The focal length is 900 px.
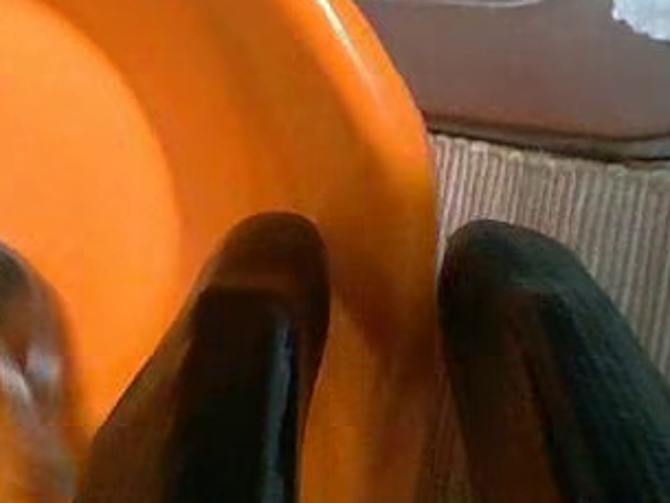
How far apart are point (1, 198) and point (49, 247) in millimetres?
12

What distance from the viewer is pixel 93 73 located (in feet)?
0.452

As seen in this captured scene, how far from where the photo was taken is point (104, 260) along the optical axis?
0.481 ft

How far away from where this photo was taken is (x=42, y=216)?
14.9 cm

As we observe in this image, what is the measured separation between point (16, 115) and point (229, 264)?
3.08 inches

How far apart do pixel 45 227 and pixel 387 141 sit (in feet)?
0.250

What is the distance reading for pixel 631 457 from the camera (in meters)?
0.064

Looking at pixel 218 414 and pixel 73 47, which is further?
pixel 73 47

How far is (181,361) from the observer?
72 millimetres

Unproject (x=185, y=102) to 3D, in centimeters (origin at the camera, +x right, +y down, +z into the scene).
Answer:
(-2.2, -2.2, 12.9)

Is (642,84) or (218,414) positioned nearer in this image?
(218,414)

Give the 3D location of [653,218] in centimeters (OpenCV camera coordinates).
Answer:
(3.8, -0.4, 10.8)

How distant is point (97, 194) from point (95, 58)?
22 millimetres

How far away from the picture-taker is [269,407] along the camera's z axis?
0.221 feet

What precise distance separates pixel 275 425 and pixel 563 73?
66mm

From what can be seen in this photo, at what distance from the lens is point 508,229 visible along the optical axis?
0.097m

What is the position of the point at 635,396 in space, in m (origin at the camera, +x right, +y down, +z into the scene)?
(0.022, 0.011, 0.069)

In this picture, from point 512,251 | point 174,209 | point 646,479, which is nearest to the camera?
point 646,479

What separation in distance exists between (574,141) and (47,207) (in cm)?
8.7

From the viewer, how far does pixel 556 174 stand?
0.372ft

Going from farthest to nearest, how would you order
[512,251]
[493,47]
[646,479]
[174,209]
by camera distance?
[174,209], [493,47], [512,251], [646,479]

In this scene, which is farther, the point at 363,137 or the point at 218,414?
the point at 363,137

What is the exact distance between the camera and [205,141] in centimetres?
13.0
